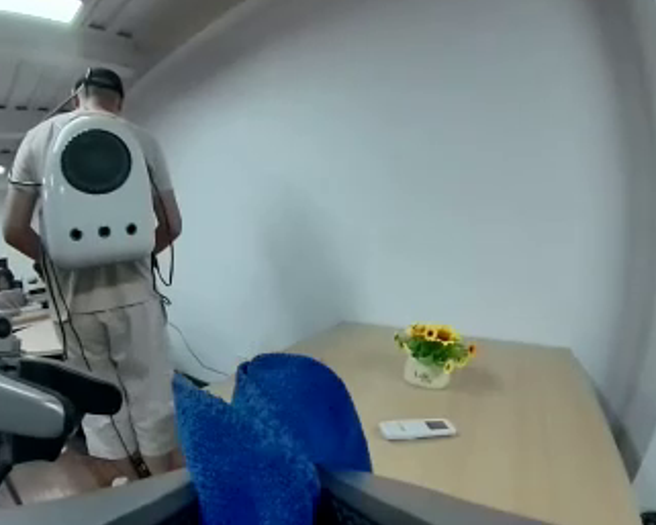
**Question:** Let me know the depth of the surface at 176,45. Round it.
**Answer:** 7 ft

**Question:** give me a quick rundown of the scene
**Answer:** A gripper is holding a blue cloth near a light wood table against a plain pale wall. On the table are a small pot of yellow flowers and a white remote. To the left, a person in light clothes stands facing away, wearing a white backpack-like unit with cables.

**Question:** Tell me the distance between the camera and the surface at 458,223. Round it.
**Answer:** 4 ft

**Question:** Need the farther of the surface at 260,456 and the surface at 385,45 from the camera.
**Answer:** the surface at 385,45

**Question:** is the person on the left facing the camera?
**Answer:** No, their back is to the camera.

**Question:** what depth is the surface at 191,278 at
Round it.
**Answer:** 6 ft

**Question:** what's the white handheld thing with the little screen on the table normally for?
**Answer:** It looks like a remote control, normally used to operate an appliance such as an air conditioner from a distance.

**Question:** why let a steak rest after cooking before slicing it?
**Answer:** Resting helps the meat hold on to its juices, so less runs out when you cut it.

